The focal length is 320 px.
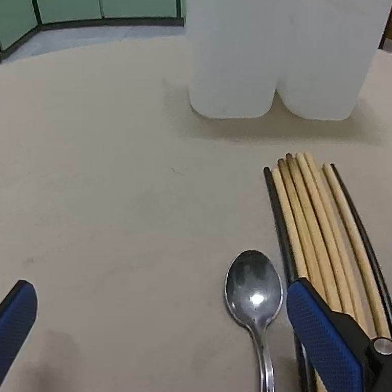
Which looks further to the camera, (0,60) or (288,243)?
(0,60)

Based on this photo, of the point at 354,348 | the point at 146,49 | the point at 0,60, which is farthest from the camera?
the point at 0,60

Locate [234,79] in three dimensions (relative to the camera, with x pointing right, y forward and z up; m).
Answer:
(0.028, 0.205, 0.079)

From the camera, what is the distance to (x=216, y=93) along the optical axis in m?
0.21

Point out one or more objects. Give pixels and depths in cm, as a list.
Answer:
- chopsticks (321, 222): 16.9 cm
- spoon (254, 294): 13.9 cm
- white two-compartment holder (279, 32): 18.0 cm

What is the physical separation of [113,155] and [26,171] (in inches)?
2.45

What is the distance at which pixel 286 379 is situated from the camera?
11.8 centimetres

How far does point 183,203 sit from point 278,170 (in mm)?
65

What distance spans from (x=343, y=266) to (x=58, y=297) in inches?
5.81

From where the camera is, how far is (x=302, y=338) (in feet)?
0.32

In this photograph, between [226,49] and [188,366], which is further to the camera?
[226,49]

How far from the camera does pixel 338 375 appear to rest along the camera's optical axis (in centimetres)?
7.3

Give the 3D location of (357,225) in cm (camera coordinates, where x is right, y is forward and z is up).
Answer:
(9.8, 17.2, -1.8)

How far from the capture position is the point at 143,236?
164mm

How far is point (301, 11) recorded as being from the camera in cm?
16.8

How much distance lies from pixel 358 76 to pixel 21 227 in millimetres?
258

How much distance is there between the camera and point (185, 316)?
0.452 ft

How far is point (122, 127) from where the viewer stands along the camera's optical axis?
22.0 cm
